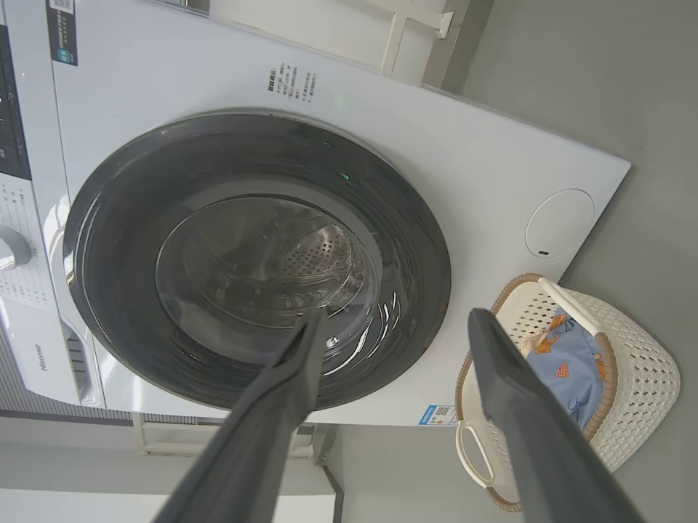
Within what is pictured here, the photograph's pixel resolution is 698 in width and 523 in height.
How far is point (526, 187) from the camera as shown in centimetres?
44.6

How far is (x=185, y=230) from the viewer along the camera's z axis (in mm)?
450

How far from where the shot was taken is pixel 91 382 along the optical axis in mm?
574

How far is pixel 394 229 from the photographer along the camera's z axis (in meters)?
0.422

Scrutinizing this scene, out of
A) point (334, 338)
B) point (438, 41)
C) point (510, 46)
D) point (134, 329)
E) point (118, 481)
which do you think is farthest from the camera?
point (118, 481)

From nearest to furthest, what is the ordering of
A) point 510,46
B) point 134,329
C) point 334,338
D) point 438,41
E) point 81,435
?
point 134,329 → point 334,338 → point 510,46 → point 438,41 → point 81,435

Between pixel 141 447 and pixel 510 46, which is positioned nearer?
pixel 510 46

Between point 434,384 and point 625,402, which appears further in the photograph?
point 434,384

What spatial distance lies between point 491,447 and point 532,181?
1.261 ft

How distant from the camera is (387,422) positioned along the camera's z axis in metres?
0.679

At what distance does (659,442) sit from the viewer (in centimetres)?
37.1

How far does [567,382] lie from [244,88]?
0.502 meters

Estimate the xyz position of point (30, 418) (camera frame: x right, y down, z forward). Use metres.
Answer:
(-1.430, 0.709, 1.694)

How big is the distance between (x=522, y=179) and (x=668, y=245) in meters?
0.196

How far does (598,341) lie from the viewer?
33.0cm

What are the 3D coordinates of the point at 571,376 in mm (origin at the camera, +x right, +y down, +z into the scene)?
(277, 144, 419)

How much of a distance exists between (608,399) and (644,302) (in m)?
0.185

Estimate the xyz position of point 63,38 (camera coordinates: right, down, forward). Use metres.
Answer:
(-0.260, -0.204, 0.338)

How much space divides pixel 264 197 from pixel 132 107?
0.150 meters

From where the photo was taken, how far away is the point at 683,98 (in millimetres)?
403

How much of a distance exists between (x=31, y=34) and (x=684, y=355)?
73.9cm

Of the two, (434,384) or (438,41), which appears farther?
(438,41)

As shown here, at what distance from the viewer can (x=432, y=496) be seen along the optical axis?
0.840 meters
